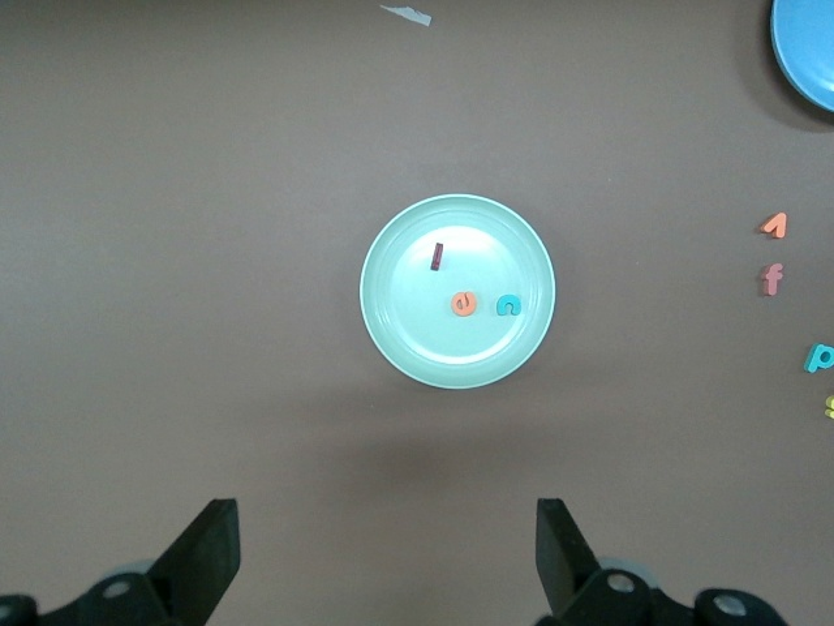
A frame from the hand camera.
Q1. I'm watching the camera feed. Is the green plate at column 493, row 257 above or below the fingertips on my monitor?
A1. Above

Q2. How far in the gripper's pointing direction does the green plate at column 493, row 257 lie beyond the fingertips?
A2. 14.7 inches

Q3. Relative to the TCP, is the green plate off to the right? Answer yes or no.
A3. Yes

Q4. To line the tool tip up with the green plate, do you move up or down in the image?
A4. Up

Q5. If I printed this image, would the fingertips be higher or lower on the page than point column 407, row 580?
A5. Higher

